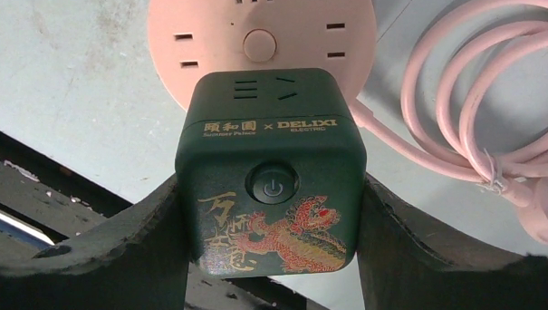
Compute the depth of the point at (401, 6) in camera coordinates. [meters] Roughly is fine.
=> 0.18 meters
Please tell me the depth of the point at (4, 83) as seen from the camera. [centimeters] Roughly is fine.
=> 22 centimeters
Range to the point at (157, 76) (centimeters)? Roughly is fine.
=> 21 centimeters
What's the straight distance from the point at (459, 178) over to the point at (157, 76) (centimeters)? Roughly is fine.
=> 17 centimeters
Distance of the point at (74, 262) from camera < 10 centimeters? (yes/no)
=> yes
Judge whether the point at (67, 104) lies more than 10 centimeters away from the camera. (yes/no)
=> yes
